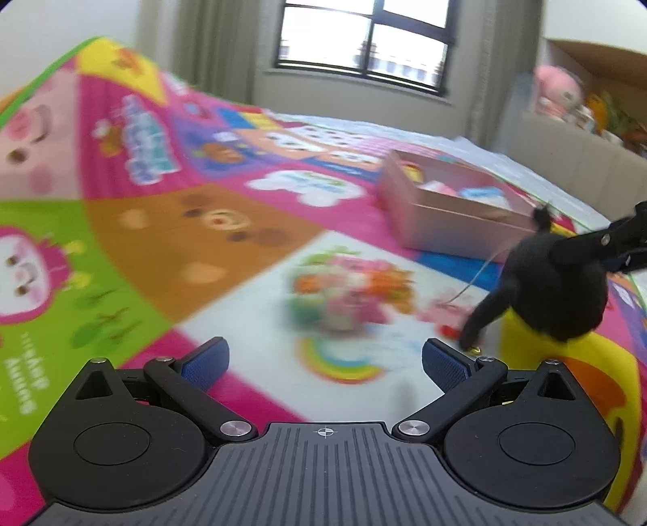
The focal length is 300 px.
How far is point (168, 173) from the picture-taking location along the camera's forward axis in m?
0.363

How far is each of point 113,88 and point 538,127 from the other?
71.79 inches

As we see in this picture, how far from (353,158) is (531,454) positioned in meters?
0.652

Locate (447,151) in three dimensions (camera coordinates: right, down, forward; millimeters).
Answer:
(459, -448, 1030)

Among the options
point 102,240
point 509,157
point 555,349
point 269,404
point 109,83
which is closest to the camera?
point 269,404

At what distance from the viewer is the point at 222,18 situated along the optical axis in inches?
55.87

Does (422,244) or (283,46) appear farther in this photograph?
(283,46)

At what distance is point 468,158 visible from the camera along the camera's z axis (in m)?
1.008

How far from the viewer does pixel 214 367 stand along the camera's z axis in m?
0.117

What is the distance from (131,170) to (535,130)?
1.815 meters

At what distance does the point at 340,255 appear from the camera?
0.284 metres

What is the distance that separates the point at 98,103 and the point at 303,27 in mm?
2122

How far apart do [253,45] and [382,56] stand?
3.171ft

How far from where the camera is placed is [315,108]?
2003 millimetres

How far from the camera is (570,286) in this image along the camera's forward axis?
0.131 metres

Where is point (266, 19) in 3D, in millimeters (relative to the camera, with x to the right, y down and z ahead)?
(-424, -1774, 1585)

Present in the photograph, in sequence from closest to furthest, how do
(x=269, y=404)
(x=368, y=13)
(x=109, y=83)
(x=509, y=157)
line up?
(x=269, y=404) → (x=109, y=83) → (x=509, y=157) → (x=368, y=13)

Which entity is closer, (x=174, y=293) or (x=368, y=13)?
(x=174, y=293)

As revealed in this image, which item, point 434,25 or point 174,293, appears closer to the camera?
point 174,293

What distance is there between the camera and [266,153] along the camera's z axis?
55.0cm

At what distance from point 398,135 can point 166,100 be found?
95.1 cm

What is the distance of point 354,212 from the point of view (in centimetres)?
37.3

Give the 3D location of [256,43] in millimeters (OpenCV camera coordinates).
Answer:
(-465, -1502, 1578)
